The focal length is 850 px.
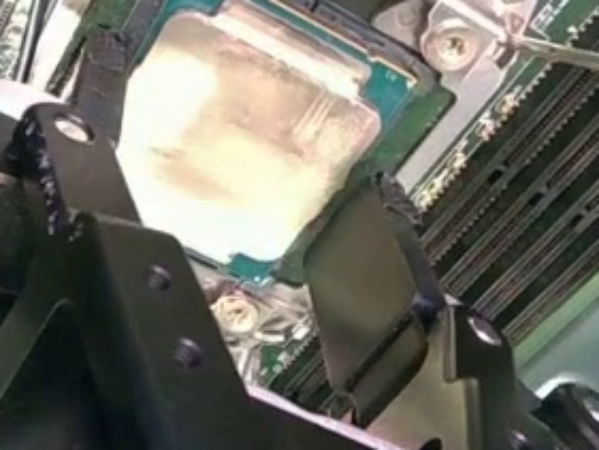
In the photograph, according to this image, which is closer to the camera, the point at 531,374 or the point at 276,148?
the point at 276,148

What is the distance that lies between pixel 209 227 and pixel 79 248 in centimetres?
7.4

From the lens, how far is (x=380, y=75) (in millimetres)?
148

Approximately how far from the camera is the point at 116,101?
0.414 feet

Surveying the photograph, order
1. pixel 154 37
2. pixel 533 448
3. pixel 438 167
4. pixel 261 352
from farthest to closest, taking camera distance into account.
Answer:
pixel 261 352
pixel 438 167
pixel 154 37
pixel 533 448

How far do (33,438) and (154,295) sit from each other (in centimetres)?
1.9

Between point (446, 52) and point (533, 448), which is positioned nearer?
point (533, 448)

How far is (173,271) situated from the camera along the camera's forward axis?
0.087 m

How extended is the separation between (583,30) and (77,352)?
10.8 cm

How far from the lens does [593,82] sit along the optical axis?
15.7cm

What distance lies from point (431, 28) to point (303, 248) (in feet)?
0.168

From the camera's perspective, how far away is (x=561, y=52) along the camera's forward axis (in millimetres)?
149

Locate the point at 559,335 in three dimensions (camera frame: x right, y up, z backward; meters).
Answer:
(0.056, -0.024, -0.194)

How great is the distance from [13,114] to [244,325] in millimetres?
79

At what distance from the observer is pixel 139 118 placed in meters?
0.144

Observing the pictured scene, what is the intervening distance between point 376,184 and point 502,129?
28 mm

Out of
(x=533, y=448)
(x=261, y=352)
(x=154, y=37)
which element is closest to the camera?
(x=533, y=448)

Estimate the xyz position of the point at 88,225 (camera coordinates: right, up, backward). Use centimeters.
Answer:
(-2.2, 0.0, -8.8)

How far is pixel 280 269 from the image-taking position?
17.4 cm

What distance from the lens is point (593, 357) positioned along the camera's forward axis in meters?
0.188

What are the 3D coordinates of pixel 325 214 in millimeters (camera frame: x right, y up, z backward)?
(4, 2, -164)

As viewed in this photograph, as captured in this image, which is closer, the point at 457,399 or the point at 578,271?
the point at 457,399

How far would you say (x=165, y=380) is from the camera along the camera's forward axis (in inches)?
2.86
